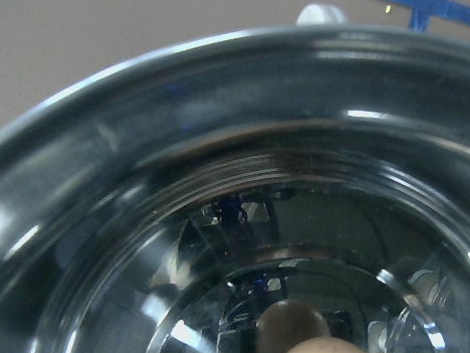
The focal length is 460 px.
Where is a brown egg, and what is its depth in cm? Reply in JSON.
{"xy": [290, 322], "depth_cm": 17.3}
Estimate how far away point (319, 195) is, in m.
0.16
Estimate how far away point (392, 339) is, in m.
0.18
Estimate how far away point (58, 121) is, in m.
0.10
